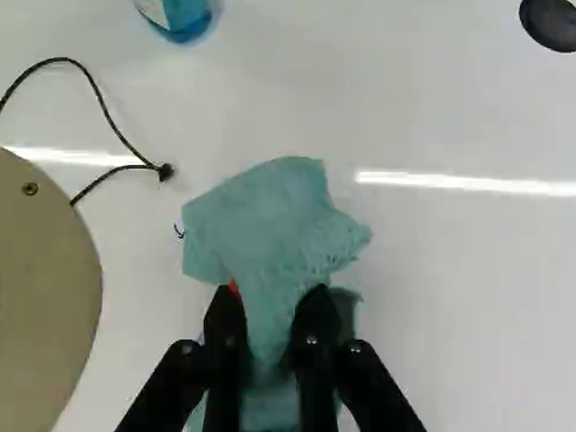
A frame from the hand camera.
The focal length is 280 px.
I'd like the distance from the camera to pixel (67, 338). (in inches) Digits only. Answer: 8.7
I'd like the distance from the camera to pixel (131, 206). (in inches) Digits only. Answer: 10.2
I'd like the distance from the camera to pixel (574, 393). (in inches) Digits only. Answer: 10.1
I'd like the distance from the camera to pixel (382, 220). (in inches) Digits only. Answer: 11.0
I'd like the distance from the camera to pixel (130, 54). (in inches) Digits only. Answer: 11.8
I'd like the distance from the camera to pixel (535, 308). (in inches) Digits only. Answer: 10.7
